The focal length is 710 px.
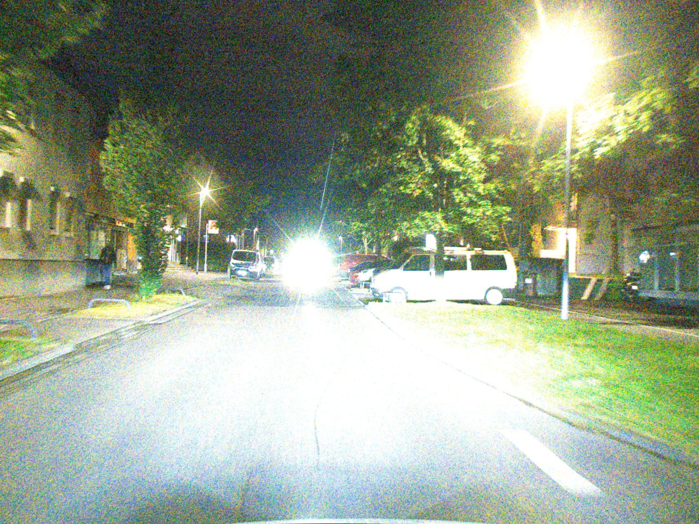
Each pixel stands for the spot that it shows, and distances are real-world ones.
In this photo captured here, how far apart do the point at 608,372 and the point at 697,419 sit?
8.94 feet

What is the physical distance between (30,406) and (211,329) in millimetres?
8010

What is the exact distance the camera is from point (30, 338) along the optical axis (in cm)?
1182

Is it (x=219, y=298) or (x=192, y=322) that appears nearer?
(x=192, y=322)

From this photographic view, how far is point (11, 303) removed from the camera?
1903cm

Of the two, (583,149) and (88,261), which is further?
(88,261)

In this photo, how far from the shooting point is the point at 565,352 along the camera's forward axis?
10.7 metres

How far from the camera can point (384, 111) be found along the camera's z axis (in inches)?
798

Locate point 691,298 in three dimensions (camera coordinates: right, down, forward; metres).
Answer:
(13.51, 1.37, 28.20)

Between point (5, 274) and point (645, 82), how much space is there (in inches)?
678

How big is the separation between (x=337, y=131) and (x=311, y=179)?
10.0 feet

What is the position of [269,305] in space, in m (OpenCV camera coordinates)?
(-2.72, 1.41, 23.91)

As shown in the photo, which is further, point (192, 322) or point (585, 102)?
point (585, 102)

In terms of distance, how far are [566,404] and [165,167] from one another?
15.2 metres

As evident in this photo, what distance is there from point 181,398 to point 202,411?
2.44ft

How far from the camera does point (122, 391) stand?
8.05m

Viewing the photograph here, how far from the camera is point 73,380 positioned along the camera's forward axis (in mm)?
8725

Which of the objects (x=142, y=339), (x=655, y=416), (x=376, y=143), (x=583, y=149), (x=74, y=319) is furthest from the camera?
(x=376, y=143)

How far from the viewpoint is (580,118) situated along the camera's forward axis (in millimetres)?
19010

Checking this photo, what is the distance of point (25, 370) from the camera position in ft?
30.2

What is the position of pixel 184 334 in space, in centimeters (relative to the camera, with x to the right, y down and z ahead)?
(-327, 138, 1392)

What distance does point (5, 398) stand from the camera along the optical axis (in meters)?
7.59

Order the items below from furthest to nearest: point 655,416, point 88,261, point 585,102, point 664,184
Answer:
point 88,261
point 664,184
point 585,102
point 655,416
